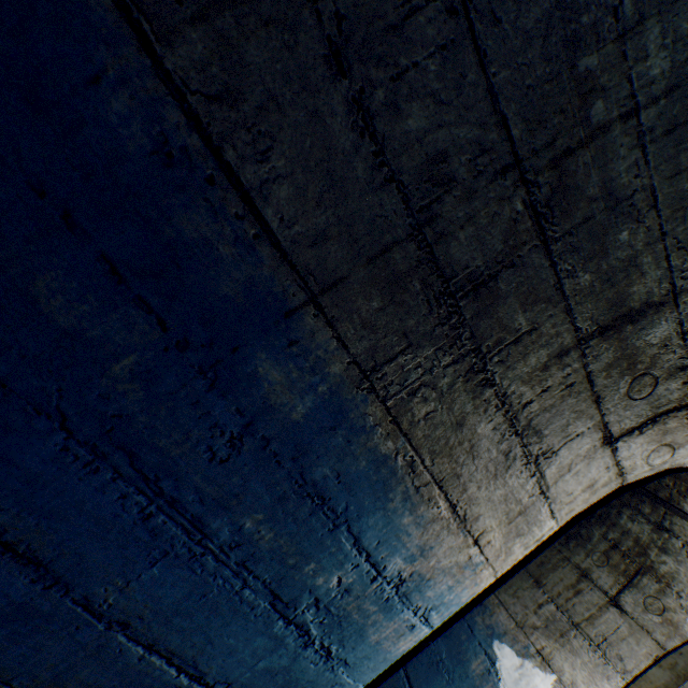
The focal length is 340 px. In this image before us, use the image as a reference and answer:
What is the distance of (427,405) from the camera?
3.55 feet

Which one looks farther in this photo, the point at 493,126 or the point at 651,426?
the point at 651,426

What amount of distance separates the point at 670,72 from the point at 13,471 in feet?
6.15

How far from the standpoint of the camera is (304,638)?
1188mm

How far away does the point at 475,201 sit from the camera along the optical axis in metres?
0.95

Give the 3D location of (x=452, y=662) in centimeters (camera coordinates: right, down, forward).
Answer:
(86, 254, 274)

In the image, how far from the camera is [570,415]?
1.26 metres

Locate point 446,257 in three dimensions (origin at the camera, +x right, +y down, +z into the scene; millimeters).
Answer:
(290, -245, 973)

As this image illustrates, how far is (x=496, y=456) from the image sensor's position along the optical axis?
1222 mm

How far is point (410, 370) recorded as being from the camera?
3.39 feet

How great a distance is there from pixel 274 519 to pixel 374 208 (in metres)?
0.93

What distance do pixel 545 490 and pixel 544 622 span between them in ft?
7.12

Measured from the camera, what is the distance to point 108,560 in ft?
3.02

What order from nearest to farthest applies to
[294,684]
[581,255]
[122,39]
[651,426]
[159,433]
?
[122,39] → [159,433] → [581,255] → [294,684] → [651,426]

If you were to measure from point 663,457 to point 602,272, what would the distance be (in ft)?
3.00

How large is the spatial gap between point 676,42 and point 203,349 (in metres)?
1.38

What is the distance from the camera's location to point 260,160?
2.54 ft

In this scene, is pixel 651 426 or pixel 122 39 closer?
pixel 122 39

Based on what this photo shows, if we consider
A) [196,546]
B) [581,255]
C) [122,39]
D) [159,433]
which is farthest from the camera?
[581,255]

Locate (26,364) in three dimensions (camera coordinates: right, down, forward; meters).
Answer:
(-0.69, 0.05, 0.75)

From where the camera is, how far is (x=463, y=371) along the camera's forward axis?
1089 mm

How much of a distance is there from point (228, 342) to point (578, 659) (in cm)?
330

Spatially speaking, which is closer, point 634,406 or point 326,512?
point 326,512
